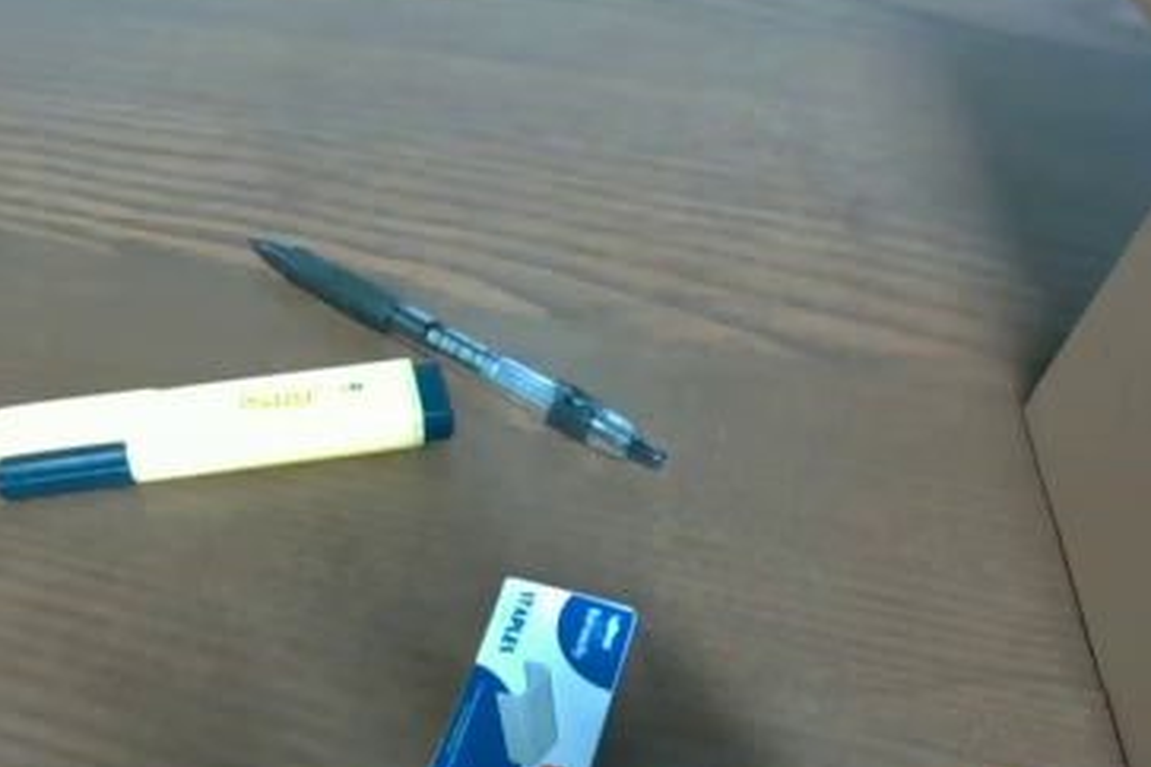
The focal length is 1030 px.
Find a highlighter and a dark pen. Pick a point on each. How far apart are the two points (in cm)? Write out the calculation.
Highlighter: at (128, 438), depth ≈ 25.8 cm
Dark pen: at (581, 419), depth ≈ 27.7 cm
Offset across the image ≈ 11.6 cm
Depth offset = 27.7 - 25.8 = 1.9 cm
Straight-line distance = √(offset across the image² + depth offset²) = √(11.6² + 1.9²) = 11.8 cm
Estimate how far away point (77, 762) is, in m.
0.22
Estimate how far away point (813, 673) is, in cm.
23.8
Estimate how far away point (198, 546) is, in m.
0.26
